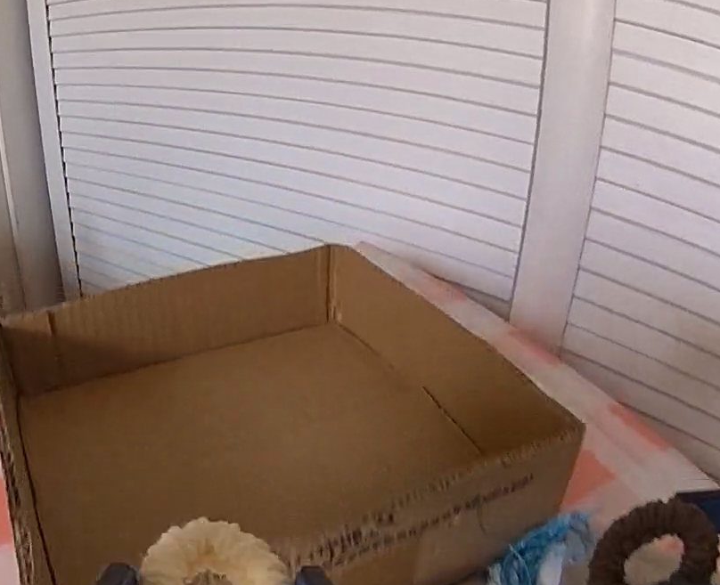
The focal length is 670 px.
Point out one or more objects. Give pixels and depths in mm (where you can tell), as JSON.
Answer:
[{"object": "brown scrunchie", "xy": [652, 568]}, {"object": "cardboard box", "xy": [492, 466], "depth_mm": 266}]

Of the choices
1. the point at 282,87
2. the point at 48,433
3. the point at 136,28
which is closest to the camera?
the point at 48,433

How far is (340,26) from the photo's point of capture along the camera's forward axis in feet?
2.00

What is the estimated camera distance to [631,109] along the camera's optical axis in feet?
1.50

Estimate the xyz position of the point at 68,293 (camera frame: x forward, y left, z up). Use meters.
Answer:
(1.046, 0.486, 0.009)

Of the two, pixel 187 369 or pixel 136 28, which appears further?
pixel 136 28

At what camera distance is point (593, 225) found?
0.51m

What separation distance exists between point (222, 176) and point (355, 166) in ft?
0.62

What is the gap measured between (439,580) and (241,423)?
16.0 cm

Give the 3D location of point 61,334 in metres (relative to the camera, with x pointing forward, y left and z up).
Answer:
(0.395, 0.189, -0.023)

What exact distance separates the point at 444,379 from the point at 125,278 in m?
0.68

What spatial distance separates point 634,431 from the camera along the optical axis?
16.92 inches

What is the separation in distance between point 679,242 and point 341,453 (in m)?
0.31

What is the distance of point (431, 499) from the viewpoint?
9.89 inches

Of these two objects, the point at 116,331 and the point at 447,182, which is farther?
the point at 447,182

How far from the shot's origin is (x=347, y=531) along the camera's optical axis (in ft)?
0.77

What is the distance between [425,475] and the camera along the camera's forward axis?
0.35 m

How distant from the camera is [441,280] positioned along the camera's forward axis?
621 millimetres
